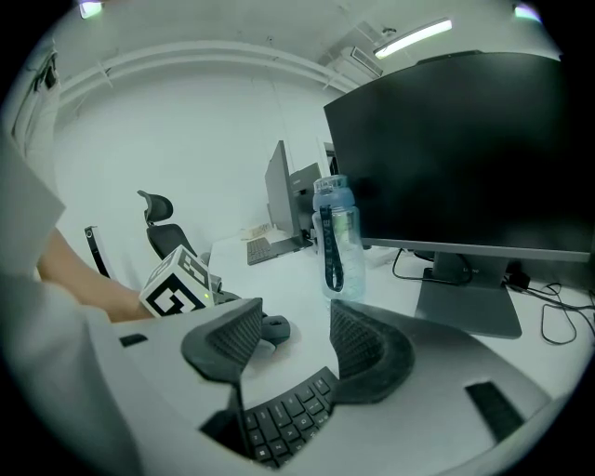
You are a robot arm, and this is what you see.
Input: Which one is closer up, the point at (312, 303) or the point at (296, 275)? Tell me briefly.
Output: the point at (312, 303)
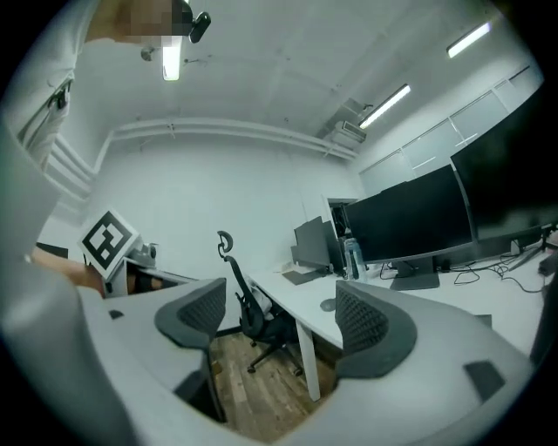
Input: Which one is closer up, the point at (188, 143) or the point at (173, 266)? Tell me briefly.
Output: the point at (173, 266)
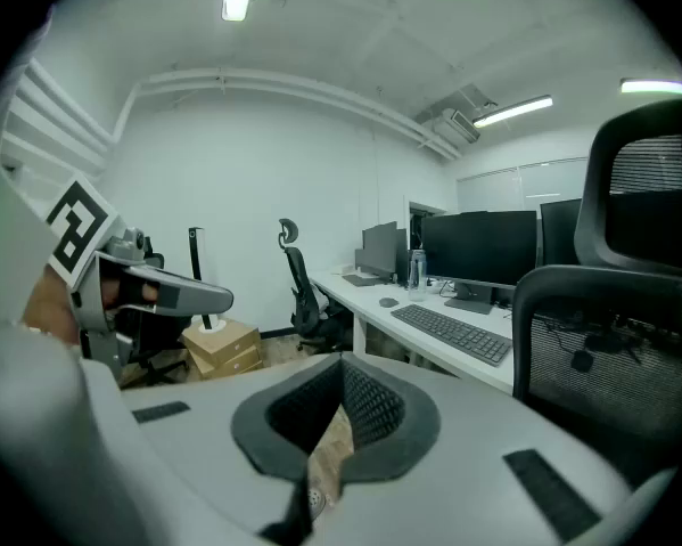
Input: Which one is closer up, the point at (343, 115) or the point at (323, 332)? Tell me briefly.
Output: the point at (323, 332)
